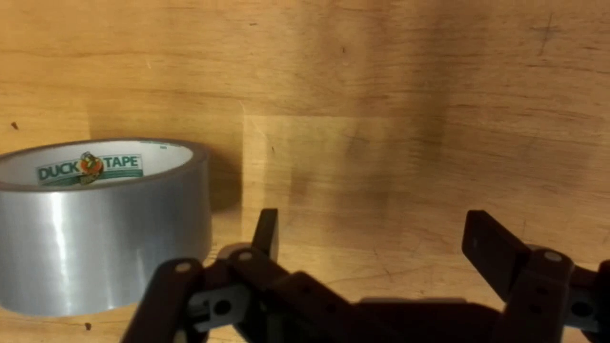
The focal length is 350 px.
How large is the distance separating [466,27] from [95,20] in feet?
0.61

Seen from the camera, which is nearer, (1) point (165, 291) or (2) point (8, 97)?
(1) point (165, 291)

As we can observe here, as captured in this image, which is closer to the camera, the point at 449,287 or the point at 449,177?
the point at 449,177

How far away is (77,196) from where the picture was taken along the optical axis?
0.13 meters

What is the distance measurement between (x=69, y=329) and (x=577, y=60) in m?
0.35

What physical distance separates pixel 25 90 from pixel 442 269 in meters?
0.26

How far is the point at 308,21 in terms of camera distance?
0.560 feet

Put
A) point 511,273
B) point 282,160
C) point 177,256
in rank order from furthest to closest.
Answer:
1. point 282,160
2. point 177,256
3. point 511,273

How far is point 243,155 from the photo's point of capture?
197 mm

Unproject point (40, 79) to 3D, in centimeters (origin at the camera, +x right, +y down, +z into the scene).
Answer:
(-15.1, -5.3, 19.8)

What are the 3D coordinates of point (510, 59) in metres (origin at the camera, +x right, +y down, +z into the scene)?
(0.095, -0.054, 0.164)

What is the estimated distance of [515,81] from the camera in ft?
0.55

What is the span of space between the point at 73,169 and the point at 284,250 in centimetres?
12.0

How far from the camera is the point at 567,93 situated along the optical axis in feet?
0.54

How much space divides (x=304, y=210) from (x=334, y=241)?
2.6 cm

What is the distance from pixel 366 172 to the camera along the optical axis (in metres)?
0.19

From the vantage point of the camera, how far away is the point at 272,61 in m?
0.18

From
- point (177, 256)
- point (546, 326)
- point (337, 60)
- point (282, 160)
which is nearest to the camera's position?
point (546, 326)

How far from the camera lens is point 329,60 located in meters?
0.17

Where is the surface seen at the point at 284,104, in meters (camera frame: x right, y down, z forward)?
(-0.012, -0.037, 0.185)

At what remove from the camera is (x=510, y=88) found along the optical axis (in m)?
0.17

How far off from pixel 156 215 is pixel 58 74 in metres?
0.12

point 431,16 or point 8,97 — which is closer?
point 431,16
